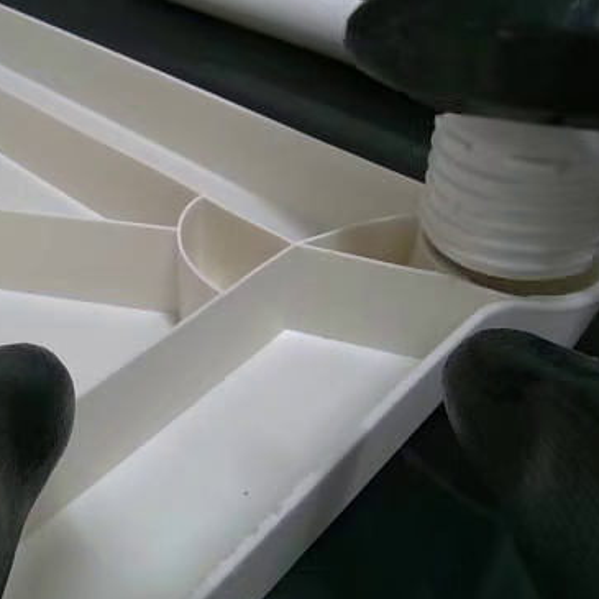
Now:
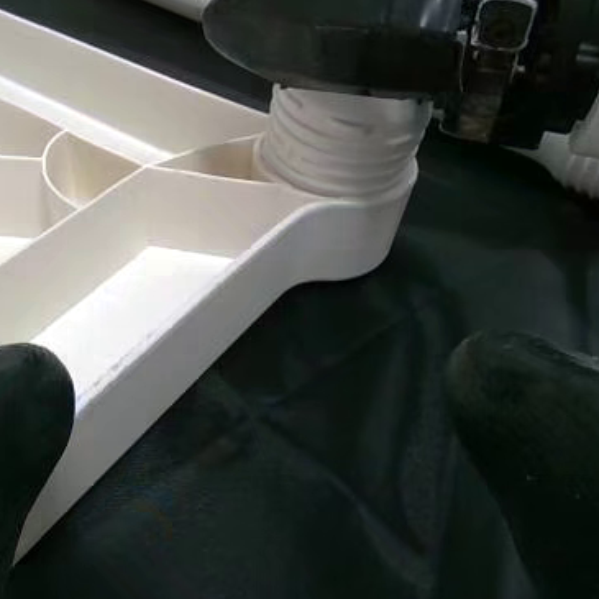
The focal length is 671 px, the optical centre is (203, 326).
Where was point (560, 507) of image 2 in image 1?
on the gripper
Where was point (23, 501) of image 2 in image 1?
on the gripper
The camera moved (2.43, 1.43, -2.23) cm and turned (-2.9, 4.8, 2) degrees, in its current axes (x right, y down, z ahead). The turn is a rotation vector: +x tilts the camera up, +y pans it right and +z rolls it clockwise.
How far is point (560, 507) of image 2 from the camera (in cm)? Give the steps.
Same point in image 1: it moves with the camera, so can't triangulate
Depth by eye ~ 7.3 cm
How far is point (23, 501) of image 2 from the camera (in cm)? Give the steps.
Same point in image 1: it moves with the camera, so can't triangulate
Depth by eye ~ 8.3 cm
